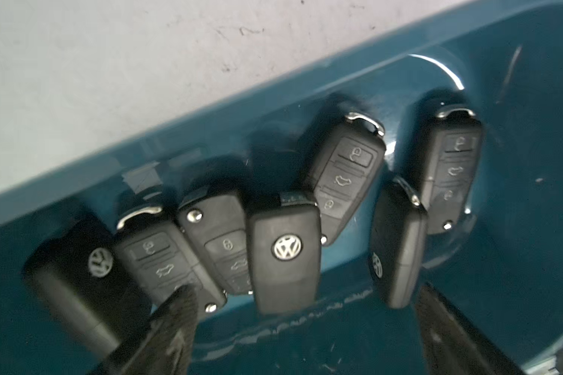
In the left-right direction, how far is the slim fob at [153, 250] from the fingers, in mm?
Left 64 mm.
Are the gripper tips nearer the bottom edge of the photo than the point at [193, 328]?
No.
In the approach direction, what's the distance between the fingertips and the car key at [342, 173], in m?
0.036 m.
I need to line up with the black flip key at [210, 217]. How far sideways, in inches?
Left 1.5 in.
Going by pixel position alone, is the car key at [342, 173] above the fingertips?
Yes.
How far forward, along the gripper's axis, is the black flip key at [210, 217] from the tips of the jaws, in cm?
2.3 cm.
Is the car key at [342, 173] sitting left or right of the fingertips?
Right.
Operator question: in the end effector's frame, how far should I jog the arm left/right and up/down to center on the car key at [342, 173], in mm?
Right 21 mm, up 28 mm.
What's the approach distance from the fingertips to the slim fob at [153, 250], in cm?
1.9 cm.
